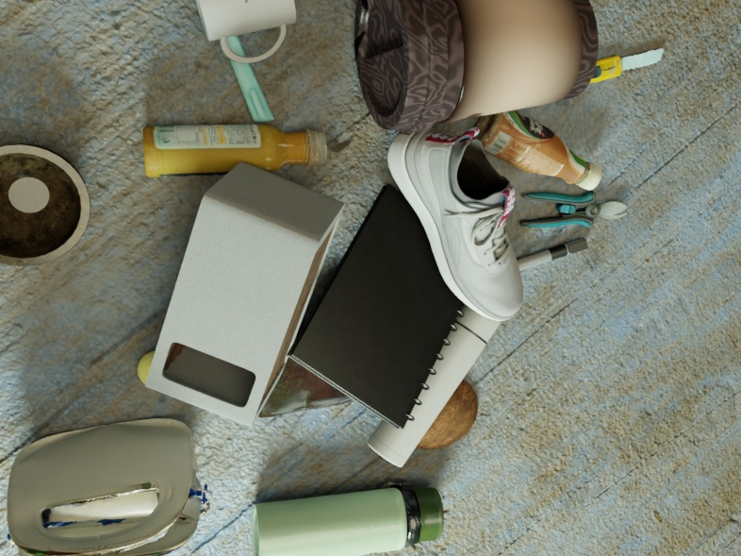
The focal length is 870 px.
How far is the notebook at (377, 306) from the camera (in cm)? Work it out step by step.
Edges: (405, 198), (308, 369)
True size ≈ 22.7 cm
Size in pixels = sqrt((405 - 308)^2 + (369 - 198)^2) = 197 px
Depth = focal length * true size / size in pixels = 870 * 22.7 / 197 = 100.2 cm
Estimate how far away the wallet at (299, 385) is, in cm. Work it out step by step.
Edges: (265, 402), (350, 401)
True size ≈ 9.9 cm
Size in pixels = sqrt((350 - 265)^2 + (402 - 401)^2) = 85 px
Depth = focal length * true size / size in pixels = 870 * 9.9 / 85 = 101.3 cm
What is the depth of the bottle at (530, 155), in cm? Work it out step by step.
Edges: (478, 121), (600, 182)
True size ≈ 16.5 cm
Size in pixels = sqrt((600 - 478)^2 + (182 - 121)^2) = 136 px
Depth = focal length * true size / size in pixels = 870 * 16.5 / 136 = 105.6 cm
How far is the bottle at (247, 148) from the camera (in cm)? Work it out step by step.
Edges: (143, 151), (328, 145)
True size ≈ 19.8 cm
Size in pixels = sqrt((328 - 143)^2 + (151 - 145)^2) = 185 px
Depth = focal length * true size / size in pixels = 870 * 19.8 / 185 = 93.1 cm
